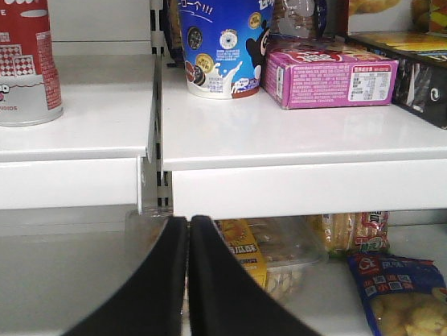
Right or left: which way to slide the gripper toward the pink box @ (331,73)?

right

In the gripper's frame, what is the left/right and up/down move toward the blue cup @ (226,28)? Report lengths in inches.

1.2 in to the right, 1.8 in up

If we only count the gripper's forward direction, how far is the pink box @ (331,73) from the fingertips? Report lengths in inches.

7.7 in

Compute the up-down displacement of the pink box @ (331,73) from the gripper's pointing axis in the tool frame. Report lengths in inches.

0.6 in up

